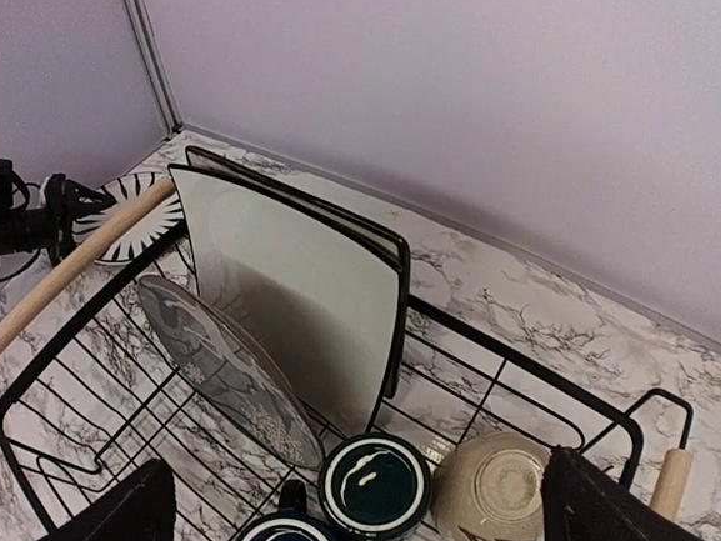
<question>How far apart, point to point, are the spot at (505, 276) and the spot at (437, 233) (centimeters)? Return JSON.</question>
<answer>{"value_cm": 11}</answer>
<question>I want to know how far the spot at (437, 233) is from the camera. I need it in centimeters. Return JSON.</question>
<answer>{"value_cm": 57}</answer>
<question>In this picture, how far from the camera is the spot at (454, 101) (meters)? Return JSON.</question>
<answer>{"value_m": 0.46}</answer>
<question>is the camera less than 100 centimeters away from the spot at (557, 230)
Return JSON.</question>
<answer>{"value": true}</answer>
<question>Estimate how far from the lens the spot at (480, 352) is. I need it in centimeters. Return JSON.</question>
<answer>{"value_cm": 45}</answer>
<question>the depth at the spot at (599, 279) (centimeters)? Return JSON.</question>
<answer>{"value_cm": 50}</answer>
